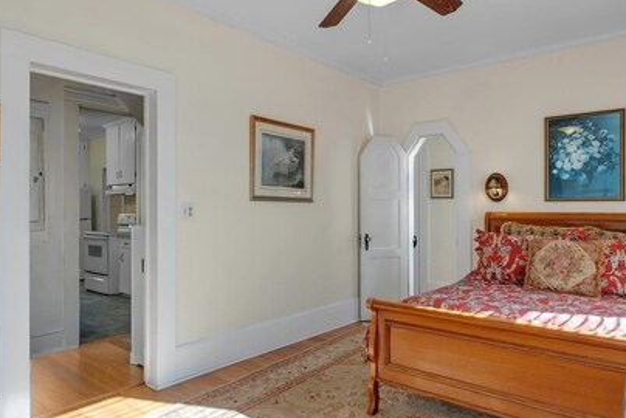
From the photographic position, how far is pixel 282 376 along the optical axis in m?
3.27

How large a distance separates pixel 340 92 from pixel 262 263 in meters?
2.11

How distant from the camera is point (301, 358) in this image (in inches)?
145

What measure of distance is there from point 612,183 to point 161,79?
3809 mm

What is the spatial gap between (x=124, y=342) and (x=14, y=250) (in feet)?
6.91

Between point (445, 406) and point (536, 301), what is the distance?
0.91 m

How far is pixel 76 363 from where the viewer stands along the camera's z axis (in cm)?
354

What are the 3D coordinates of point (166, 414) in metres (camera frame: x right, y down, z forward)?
(-0.91, 1.27, 2.63)

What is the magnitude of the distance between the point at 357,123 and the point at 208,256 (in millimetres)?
2504

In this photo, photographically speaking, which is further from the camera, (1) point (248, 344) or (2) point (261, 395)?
(1) point (248, 344)

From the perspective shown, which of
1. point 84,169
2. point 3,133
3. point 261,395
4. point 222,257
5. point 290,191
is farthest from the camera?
point 84,169

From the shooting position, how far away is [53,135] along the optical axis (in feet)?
12.8

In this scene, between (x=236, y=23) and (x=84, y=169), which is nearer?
(x=236, y=23)

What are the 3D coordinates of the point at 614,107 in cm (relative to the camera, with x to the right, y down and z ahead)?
(258, -86, 402)

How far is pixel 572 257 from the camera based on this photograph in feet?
10.9

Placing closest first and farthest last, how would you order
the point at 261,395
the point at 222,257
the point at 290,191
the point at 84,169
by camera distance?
the point at 261,395
the point at 222,257
the point at 290,191
the point at 84,169

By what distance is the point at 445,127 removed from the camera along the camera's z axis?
16.0 feet

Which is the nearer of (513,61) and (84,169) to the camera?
(513,61)

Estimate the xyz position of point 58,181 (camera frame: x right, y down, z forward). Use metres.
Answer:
(-2.33, -0.24, 3.91)

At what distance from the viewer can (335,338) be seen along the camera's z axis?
430 cm

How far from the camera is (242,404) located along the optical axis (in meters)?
2.78

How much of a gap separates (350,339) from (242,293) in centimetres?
125

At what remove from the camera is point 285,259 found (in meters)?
4.13
